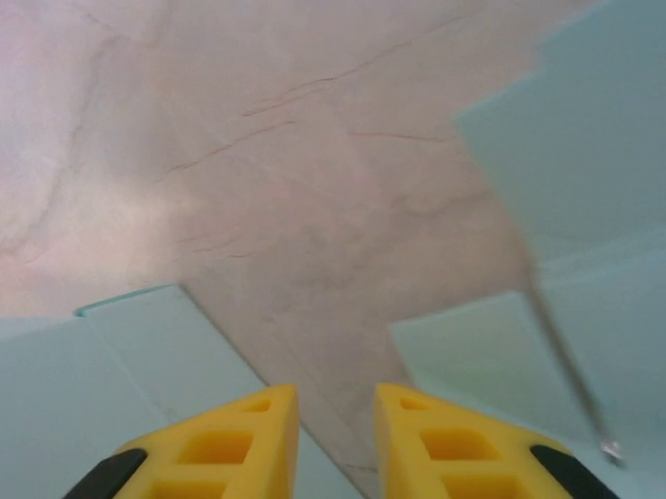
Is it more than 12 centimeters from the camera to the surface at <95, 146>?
yes
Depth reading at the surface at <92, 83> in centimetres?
about 17.3 centimeters
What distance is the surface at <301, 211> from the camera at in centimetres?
about 12.4 centimeters
